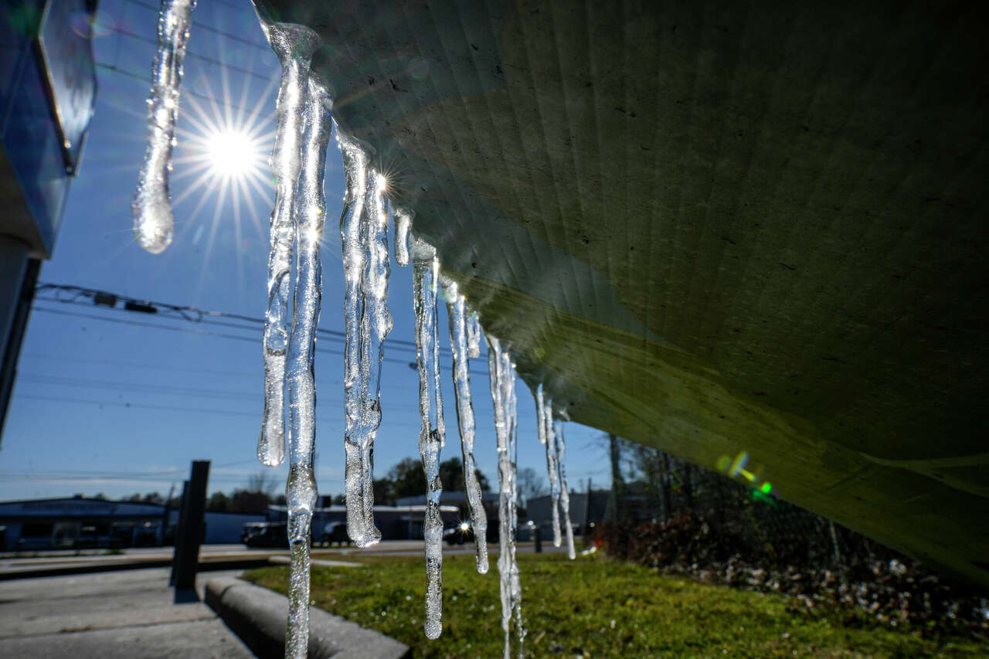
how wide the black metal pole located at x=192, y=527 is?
0.14 m.
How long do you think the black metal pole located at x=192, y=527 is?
0.90 m.
